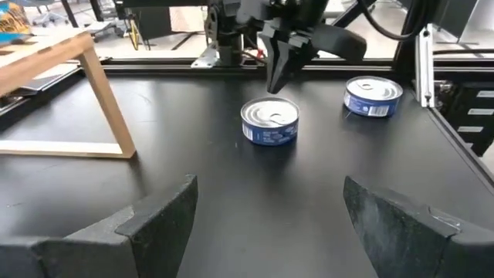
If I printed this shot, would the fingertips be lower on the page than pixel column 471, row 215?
no
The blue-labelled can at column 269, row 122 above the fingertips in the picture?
yes
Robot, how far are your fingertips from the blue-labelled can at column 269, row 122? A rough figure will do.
about 9 in
